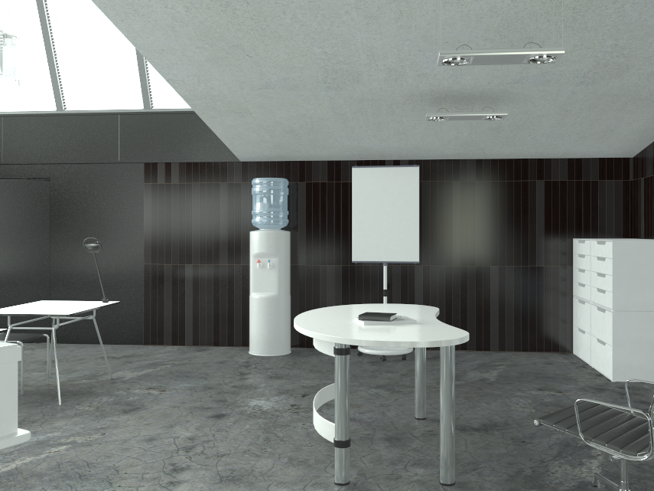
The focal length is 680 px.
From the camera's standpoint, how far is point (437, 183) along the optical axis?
7.01 meters

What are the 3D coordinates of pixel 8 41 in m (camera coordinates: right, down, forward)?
(-2.08, -1.33, 4.42)

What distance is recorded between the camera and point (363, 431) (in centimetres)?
427

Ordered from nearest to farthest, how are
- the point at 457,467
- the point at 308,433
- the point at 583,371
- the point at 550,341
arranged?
the point at 457,467 < the point at 308,433 < the point at 583,371 < the point at 550,341

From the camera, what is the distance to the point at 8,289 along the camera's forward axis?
748 cm

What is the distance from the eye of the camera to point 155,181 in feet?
24.1

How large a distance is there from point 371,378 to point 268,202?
2.08m

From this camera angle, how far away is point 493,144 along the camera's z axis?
253 inches

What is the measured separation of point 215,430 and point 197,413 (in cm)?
43

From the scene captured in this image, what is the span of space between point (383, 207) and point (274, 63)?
243 cm

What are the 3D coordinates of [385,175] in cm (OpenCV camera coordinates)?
(57, -69, 667)

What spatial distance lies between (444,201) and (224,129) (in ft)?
7.88

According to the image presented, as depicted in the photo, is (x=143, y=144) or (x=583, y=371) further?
(x=143, y=144)

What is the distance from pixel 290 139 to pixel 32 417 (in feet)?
10.6

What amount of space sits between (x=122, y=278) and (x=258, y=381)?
2.55 metres

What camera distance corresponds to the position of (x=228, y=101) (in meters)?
5.37

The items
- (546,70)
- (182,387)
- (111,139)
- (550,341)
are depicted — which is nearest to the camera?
(546,70)

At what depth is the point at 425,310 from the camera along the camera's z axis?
433 centimetres

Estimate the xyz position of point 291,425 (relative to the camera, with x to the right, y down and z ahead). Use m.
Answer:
(-0.23, 1.16, 4.41)

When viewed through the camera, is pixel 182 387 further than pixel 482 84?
Yes

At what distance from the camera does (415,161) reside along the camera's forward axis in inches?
277

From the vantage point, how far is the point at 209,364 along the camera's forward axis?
6387 millimetres

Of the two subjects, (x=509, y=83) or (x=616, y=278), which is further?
(x=616, y=278)
